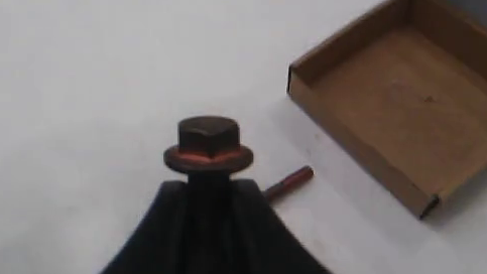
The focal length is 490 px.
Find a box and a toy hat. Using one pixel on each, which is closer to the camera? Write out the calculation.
Box: pixel (415, 96), depth ≈ 46.5 cm
Toy hat: pixel (209, 147), depth ≈ 10.5 cm
Depths: 10.5 < 46.5
Answer: toy hat
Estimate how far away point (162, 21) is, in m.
0.559
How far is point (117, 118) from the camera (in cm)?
47.7
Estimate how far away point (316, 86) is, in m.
0.474
